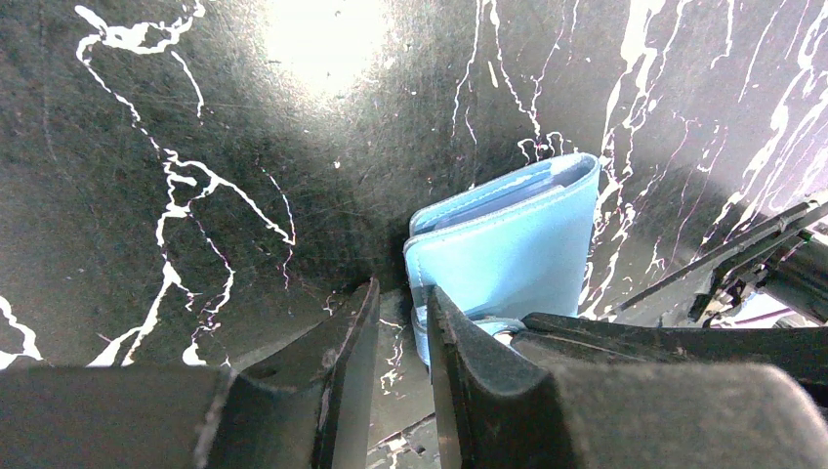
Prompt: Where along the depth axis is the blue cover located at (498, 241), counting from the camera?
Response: 14.2 centimeters

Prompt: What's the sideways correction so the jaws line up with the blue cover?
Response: 3.3 centimeters right

